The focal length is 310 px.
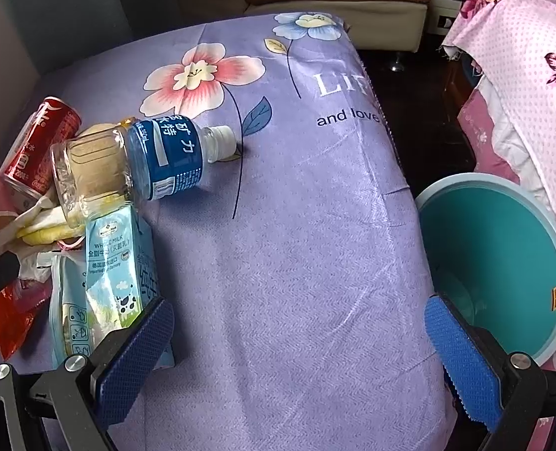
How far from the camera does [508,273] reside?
34.7 cm

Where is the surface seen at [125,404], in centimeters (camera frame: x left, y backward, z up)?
(4.5, -7.1, -5.3)

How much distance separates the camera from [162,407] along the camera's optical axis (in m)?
0.181

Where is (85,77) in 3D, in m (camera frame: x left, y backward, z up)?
(0.341, -0.411, 0.250)

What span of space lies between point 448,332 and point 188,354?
174 mm

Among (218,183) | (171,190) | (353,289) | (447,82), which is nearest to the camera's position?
(353,289)

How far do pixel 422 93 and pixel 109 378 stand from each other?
1.275 metres

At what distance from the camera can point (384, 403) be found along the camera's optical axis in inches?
6.65

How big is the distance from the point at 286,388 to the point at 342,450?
0.191 ft

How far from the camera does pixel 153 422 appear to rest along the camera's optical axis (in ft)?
0.574

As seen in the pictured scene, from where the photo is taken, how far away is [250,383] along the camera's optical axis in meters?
0.186

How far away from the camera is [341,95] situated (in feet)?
0.977

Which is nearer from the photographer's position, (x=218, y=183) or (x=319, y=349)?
(x=319, y=349)

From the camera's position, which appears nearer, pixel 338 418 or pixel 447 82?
pixel 338 418

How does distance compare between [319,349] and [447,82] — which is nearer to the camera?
[319,349]

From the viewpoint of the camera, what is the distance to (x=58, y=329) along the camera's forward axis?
17.8cm

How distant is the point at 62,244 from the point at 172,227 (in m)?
0.106

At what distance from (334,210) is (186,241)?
0.403 feet

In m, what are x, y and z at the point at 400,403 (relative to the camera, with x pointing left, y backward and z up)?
(-0.079, -0.167, -0.120)

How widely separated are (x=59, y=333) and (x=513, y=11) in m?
0.809

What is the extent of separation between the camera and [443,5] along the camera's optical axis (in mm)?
923

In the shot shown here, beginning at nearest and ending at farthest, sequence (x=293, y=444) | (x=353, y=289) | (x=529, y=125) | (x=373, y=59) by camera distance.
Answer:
(x=293, y=444), (x=353, y=289), (x=529, y=125), (x=373, y=59)

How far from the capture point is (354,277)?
21.4 centimetres
